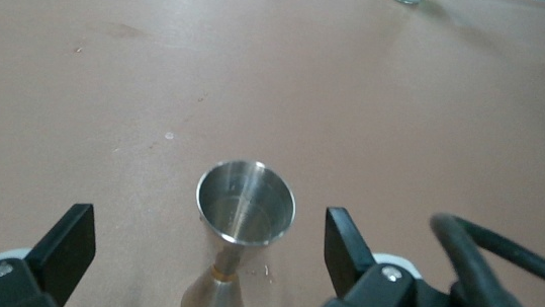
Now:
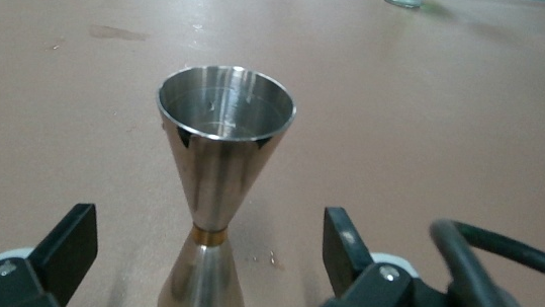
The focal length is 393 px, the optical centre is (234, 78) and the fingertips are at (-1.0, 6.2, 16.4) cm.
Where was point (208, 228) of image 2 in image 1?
[224, 271]
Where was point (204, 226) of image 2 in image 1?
[221, 269]
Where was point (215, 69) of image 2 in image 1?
[237, 161]
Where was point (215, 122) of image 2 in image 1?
[236, 196]
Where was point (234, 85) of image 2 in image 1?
[253, 175]
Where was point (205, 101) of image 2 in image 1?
[229, 183]
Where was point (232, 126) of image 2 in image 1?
[250, 204]
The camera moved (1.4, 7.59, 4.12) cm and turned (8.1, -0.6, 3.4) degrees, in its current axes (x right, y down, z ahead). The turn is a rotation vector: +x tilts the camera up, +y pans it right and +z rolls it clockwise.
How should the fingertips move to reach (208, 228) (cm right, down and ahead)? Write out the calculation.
Match in image 1: (224, 271)
Lens distortion: small
Corrected for the turn = (224, 271) rotated by (-8.1, 0.6, -3.4) degrees = (242, 346)
Disparity in y = 346 - 228 = 118 px
Pixels from centre = 346 - 78 = 268 px
Depth = (focal length · move down - pixels from centre · move ahead) / disparity = (393 · 7.59 - 268 · 4.12) / 118 = (2982.87 - 1104.16) / 118 = 1878.71 / 118 = 15.9 cm
Right of the camera = (x - centre x) · depth / focal length = (208 - 234) · 15.9 / 393 = -1.1 cm
Down from the camera = (y - centre y) · depth / focal length = (228 - 78) · 15.9 / 393 = 6.1 cm
Offset = (right, down, depth) - fingertips = (-1.1, 6.1, 15.9) - (-1.0, 6.2, 16.4) = (-0.1, -0.1, -0.5) cm
Is that point where the fingertips would close? yes
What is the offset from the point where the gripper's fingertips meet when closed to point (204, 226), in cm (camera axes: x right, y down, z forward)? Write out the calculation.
Match in image 1: (221, 269)
Lens distortion: small
Corrected for the turn = (221, 269) rotated by (-8.1, 0.6, -3.4) degrees = (238, 344)
Disparity in y = 344 - 226 = 118 px
Pixels from centre = 344 - 78 = 266 px
Depth = (focal length · move down - pixels from centre · move ahead) / disparity = (393 · 7.59 - 266 · 4.12) / 118 = (2982.87 - 1095.92) / 118 = 1886.95 / 118 = 16.0 cm
Right of the camera = (x - centre x) · depth / focal length = (204 - 234) · 16.0 / 393 = -1.2 cm
Down from the camera = (y - centre y) · depth / focal length = (226 - 78) · 16.0 / 393 = 6.0 cm
Offset = (right, down, depth) - fingertips = (-1.2, 6.0, 16.0) - (-1.0, 6.2, 16.4) = (-0.2, -0.2, -0.4) cm
Is that point where the fingertips would close? yes
